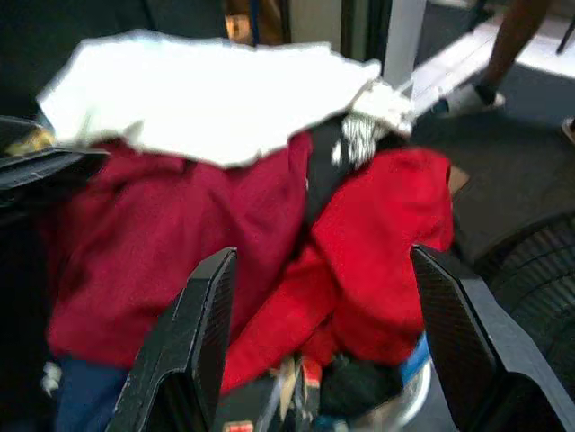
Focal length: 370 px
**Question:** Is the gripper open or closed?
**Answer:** The gripper is open.

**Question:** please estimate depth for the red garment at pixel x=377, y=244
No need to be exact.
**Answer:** 22 cm

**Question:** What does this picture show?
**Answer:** A gripper with two black fingers is in front of a pile of clothes or cloths in red, dark red, white and black, with part of a person's leg in the background.

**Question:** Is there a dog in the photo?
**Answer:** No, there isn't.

